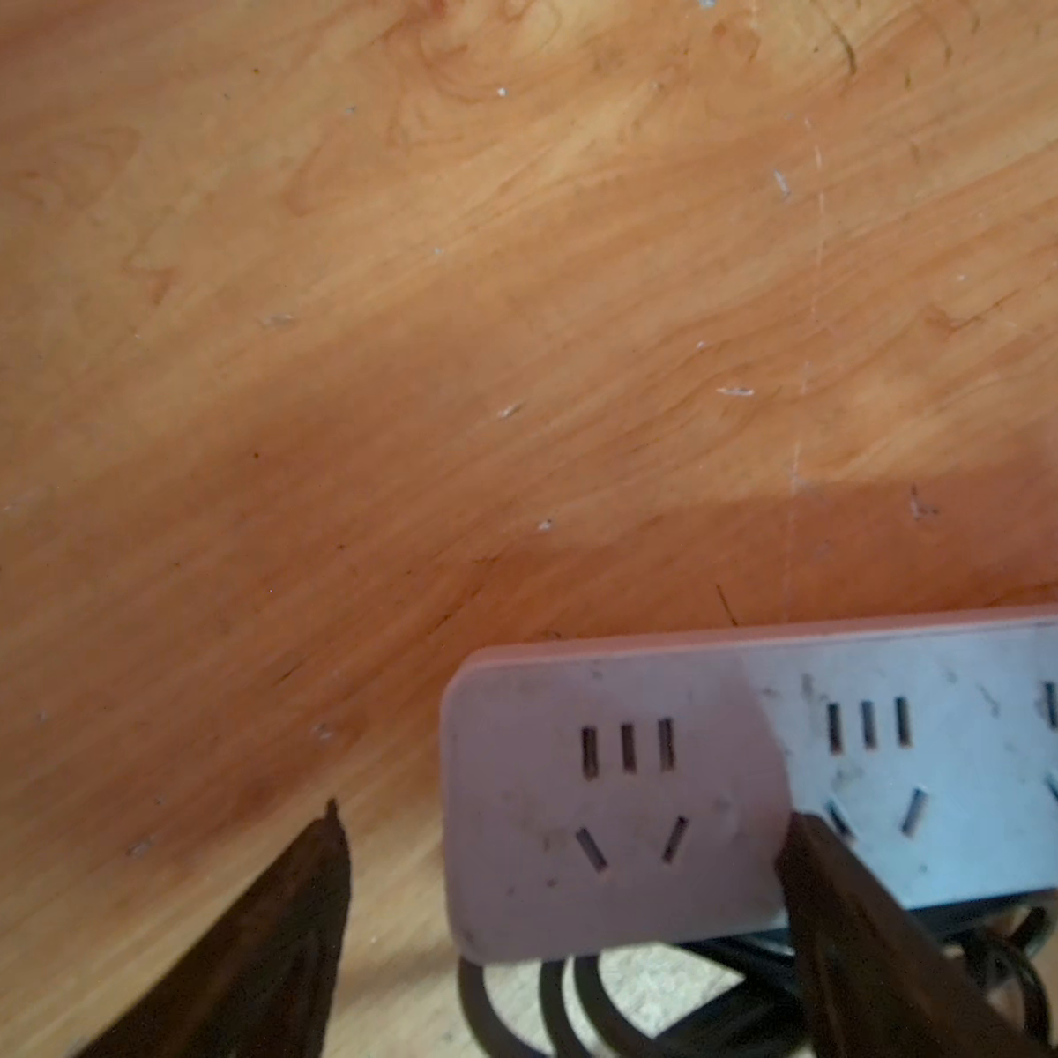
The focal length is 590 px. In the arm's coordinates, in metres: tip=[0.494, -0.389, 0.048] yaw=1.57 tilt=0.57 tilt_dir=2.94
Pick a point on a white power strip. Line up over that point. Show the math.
White power strip: pixel (1036, 747)
Spot straight below the gripper: (561, 847)
Offset right in the image ≈ 0.080 m
Offset up in the image ≈ 0.014 m
Image right, in the arm's axes = (cos(yaw), sin(yaw)) = (cos(1.57), sin(1.57)) = (0.001, 1.000)
Image up, in the arm's axes = (-sin(yaw), cos(yaw)) = (-1.000, 0.001)
Move = offset right × image right + offset up × image up = 0.080 × (0.001, 1.000) + 0.014 × (-1.000, 0.001) = (-0.014, 0.080) m
Goal = tip + move = (0.494, -0.389) + (-0.014, 0.080) = (0.480, -0.309) m
Length of the move = √((-0.014)² + 0.080²) = 0.081 m
Lined up before the move (within 0.02 m)? 0.081 ≥ 0.02, so no
